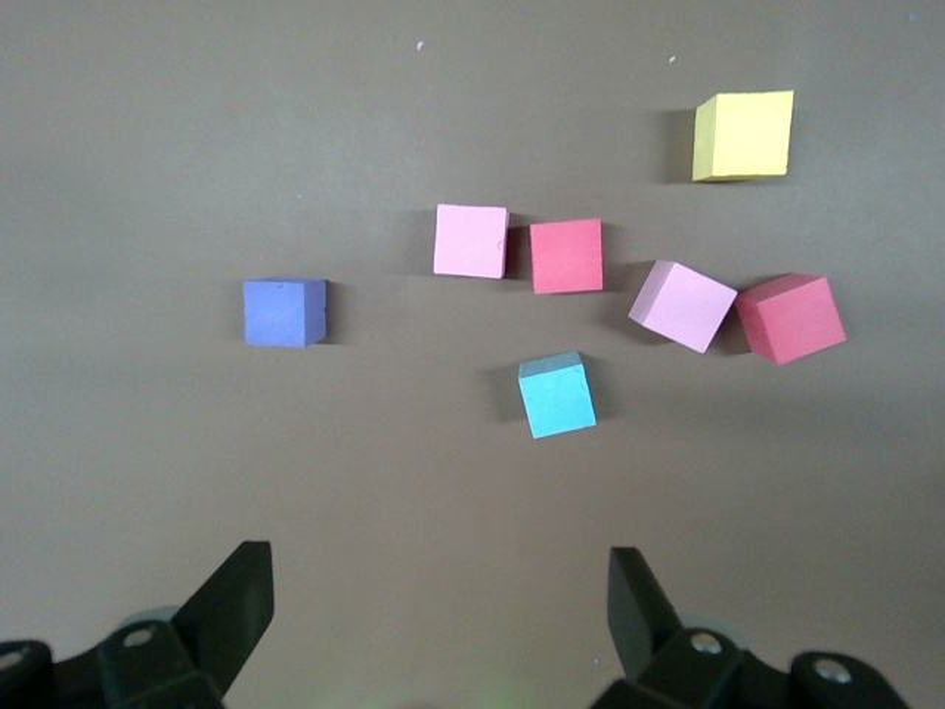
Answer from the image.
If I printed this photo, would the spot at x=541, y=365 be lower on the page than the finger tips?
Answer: No
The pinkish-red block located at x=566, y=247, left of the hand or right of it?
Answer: Right
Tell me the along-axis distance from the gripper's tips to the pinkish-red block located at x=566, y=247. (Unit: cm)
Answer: 34.2 centimeters
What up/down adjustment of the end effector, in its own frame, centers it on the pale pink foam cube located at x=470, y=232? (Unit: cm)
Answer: Up 14.3 centimeters
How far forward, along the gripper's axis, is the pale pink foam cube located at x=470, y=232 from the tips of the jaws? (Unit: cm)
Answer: 34.3 centimeters
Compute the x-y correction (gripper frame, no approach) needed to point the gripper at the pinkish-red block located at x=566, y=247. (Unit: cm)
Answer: Right 8.6 centimeters, up 13.0 centimeters
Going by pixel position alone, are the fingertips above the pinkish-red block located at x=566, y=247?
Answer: No
